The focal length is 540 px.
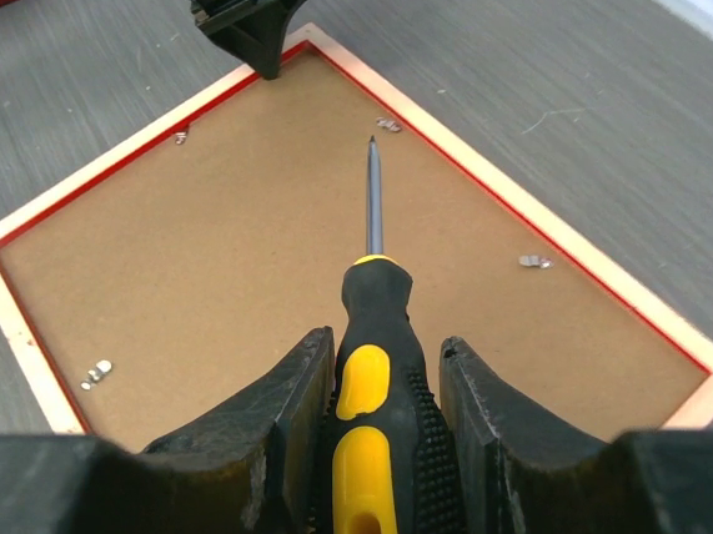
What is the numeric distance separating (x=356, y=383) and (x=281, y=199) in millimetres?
309

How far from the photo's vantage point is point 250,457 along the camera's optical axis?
6.9 centimetres

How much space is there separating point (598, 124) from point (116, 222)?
380mm

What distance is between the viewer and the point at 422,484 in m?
0.10

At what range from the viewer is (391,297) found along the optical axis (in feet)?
0.48

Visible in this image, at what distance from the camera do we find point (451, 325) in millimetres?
341

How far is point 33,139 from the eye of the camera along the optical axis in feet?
1.65

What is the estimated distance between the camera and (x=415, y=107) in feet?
1.42

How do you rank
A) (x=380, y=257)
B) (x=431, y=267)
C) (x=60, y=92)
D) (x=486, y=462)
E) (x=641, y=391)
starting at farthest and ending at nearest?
(x=60, y=92) > (x=431, y=267) > (x=641, y=391) > (x=380, y=257) > (x=486, y=462)

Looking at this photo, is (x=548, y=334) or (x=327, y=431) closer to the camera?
(x=327, y=431)

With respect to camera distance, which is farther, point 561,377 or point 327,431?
point 561,377

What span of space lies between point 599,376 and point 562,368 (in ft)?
0.07

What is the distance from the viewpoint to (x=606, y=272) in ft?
1.10

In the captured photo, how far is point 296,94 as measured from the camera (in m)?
0.46

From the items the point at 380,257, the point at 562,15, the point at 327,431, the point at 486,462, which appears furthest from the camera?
the point at 562,15

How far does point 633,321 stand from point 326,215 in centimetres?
22.0

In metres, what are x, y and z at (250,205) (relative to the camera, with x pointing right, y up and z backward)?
(-0.078, 0.046, -0.415)

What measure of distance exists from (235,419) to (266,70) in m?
0.41

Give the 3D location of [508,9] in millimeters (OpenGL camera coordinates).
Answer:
(139, 233, -484)

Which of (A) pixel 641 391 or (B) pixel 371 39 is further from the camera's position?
(B) pixel 371 39

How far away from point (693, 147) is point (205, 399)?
38.9cm

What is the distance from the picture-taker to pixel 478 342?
333mm

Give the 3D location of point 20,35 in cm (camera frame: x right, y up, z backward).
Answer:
(-33.9, 23.5, -57.9)
